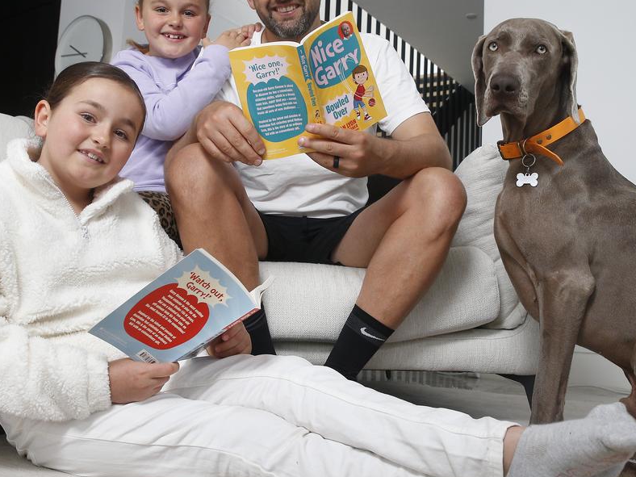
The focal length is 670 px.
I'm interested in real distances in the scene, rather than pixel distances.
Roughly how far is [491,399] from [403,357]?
944mm

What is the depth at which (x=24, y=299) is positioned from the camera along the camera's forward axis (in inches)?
42.4

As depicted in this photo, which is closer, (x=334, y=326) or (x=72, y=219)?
(x=72, y=219)

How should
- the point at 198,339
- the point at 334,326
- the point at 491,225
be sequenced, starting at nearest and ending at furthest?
1. the point at 198,339
2. the point at 334,326
3. the point at 491,225

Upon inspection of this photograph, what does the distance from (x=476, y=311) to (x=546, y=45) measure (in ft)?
2.10

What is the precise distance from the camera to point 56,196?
1153mm

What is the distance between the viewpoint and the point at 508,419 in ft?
6.31

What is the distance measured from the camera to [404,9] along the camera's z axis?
5331 millimetres

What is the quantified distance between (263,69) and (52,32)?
13.6ft

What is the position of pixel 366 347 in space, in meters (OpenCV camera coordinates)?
(0.10, 0.23, 1.39)

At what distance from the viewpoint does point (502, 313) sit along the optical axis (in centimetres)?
172

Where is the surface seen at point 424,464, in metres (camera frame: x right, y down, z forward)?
(0.14, 0.30, 0.88)

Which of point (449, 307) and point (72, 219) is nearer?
point (72, 219)

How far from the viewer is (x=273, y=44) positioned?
1.27m

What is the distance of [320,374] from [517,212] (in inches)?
24.9

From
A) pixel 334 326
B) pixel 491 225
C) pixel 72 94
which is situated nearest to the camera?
pixel 72 94

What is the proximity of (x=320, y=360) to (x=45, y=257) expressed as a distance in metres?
0.72

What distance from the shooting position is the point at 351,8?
17.8ft

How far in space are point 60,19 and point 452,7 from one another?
2.97m

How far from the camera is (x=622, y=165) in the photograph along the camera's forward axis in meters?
2.80

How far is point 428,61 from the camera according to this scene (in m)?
6.88

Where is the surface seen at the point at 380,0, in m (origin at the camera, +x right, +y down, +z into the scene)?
(0.49, -1.86, 5.16)

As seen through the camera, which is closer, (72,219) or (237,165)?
(72,219)
